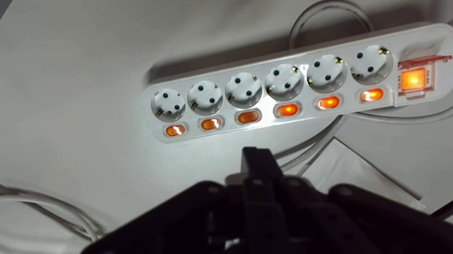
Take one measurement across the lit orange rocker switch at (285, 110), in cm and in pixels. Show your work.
Physical size: about 2.3 cm
Edges: (276, 111), (298, 109)
Size in pixels = sqrt((298 - 276)^2 + (111 - 109)^2) = 22 px
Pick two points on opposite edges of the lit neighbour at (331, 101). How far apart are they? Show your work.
Physical size: about 2.4 cm
Edges: (317, 105), (340, 100)
Size in pixels = sqrt((340 - 317)^2 + (105 - 100)^2) = 24 px
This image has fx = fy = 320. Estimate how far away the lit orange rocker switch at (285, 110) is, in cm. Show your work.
Depth = focal length * physical size / size in pixels = 320 * 2.3 / 22 = 33.5 cm
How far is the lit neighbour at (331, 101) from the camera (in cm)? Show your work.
Depth = focal length * physical size / size in pixels = 320 * 2.4 / 24 = 32.0 cm
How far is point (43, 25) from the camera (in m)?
0.368
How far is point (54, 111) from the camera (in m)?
0.405
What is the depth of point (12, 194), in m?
0.449
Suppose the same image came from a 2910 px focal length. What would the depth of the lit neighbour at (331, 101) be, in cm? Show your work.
Depth = focal length * physical size / size in pixels = 2910 * 2.4 / 24 = 291.0 cm
